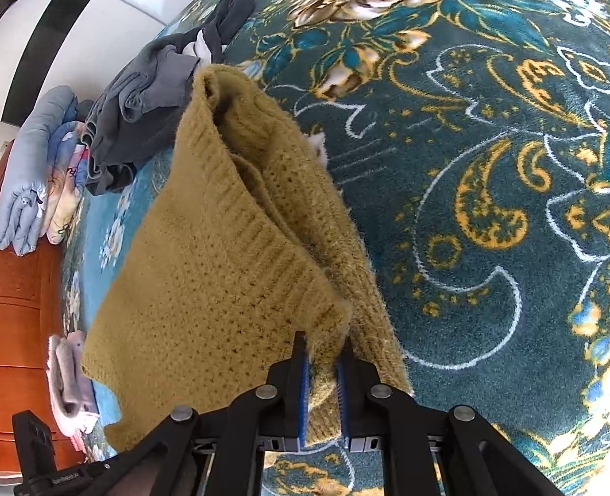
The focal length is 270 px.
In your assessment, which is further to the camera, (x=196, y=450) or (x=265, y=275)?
(x=265, y=275)

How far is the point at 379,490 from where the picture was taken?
0.345 feet

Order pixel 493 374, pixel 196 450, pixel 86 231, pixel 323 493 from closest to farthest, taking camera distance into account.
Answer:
pixel 196 450 < pixel 493 374 < pixel 323 493 < pixel 86 231

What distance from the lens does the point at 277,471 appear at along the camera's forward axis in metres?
0.146

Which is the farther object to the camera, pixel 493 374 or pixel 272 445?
pixel 493 374

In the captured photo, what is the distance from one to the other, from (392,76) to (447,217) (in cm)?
10.9

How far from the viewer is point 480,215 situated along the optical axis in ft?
0.364

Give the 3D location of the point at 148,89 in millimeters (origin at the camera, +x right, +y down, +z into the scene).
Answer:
(-205, -209, 265)

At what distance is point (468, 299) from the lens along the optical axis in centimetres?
10.8

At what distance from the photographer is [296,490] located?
5.27 inches

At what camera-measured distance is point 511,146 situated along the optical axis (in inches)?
4.06

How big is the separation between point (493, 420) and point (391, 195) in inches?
5.11

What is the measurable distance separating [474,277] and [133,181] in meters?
0.500

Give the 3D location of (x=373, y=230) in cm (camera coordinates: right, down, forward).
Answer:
(3.6, -1.0, 14.2)

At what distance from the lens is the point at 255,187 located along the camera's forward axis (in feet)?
0.497

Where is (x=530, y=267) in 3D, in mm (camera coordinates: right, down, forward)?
(104, 6, 93)

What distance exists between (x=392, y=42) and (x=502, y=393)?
0.790 ft

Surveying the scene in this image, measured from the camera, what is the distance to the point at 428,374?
0.365 feet

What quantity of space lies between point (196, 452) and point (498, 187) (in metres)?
0.160

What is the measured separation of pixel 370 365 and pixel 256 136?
0.475 feet

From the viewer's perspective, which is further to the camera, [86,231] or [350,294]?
[86,231]

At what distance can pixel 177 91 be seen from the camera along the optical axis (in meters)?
0.287

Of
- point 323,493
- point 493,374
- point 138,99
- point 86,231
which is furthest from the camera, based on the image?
point 86,231
